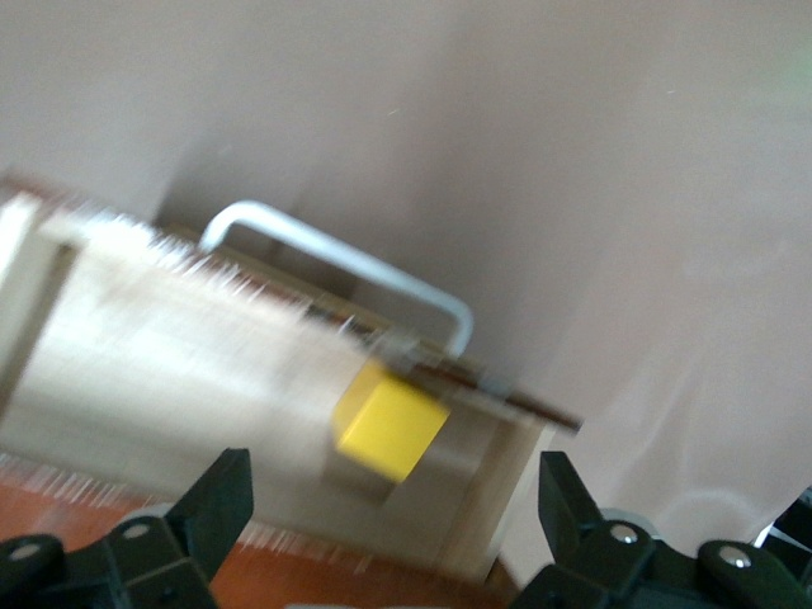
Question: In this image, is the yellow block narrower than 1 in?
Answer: no

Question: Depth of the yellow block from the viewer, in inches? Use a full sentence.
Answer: The camera's distance to the yellow block comes out to 11.7 in.

